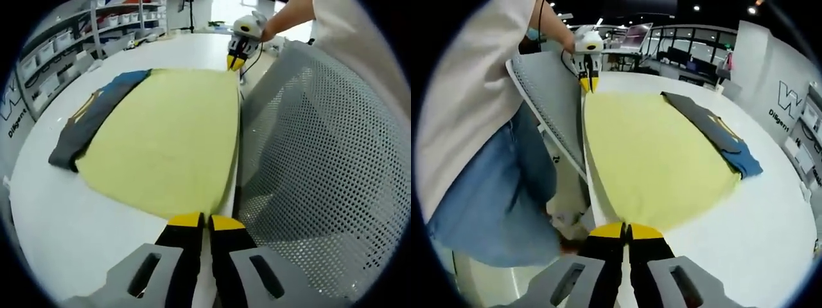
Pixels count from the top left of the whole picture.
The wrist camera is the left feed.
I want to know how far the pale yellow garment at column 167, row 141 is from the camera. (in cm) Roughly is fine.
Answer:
19 cm.
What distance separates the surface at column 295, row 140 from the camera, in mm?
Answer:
117 mm.
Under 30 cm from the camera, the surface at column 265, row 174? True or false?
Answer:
True.
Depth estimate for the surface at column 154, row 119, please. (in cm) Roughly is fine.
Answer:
21 cm.
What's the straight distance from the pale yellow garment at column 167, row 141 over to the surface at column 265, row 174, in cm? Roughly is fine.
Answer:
14 cm.
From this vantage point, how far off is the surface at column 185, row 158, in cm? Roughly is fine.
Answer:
17 cm.
